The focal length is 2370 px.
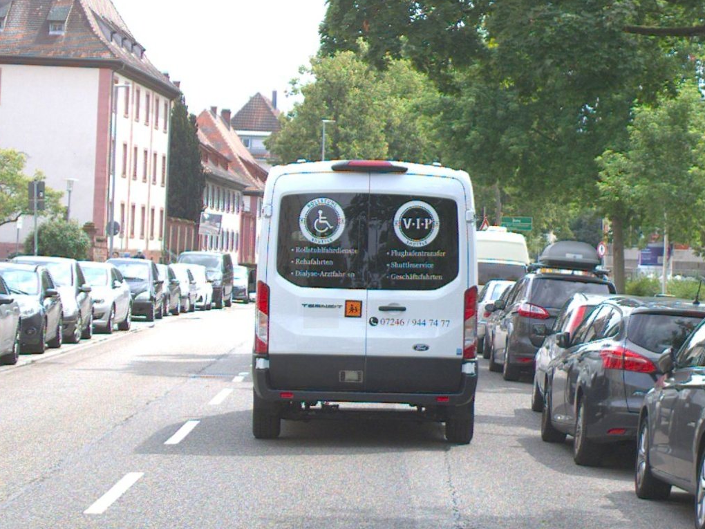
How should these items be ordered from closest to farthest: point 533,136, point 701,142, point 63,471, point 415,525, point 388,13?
point 415,525 < point 63,471 < point 388,13 < point 701,142 < point 533,136

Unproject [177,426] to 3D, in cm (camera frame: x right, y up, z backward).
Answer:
(-170, -157, -2306)

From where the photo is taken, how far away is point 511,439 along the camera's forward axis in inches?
880

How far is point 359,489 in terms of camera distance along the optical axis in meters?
16.7

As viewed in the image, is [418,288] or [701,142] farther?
[701,142]

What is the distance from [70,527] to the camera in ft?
46.6

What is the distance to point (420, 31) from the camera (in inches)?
1491

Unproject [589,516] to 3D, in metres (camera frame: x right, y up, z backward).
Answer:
(1.55, -1.64, -15.48)

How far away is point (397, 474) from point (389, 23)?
2050cm

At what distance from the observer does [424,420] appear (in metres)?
21.0

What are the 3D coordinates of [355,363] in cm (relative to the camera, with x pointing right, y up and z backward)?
(3, -83, -2003)

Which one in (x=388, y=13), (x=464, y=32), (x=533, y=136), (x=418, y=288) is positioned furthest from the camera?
(x=533, y=136)

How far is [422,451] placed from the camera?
20.3m

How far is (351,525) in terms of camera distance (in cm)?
1426

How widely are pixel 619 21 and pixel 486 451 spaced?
15673 millimetres

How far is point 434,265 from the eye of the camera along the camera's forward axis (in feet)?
65.8

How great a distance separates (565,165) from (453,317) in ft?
155

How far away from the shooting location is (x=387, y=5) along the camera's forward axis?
1485 inches

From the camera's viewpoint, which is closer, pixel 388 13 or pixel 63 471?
pixel 63 471

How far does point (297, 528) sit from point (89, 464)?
15.5ft

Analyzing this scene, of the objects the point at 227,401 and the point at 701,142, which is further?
the point at 701,142

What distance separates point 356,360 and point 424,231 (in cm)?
123

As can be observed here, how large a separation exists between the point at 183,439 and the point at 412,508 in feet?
20.1
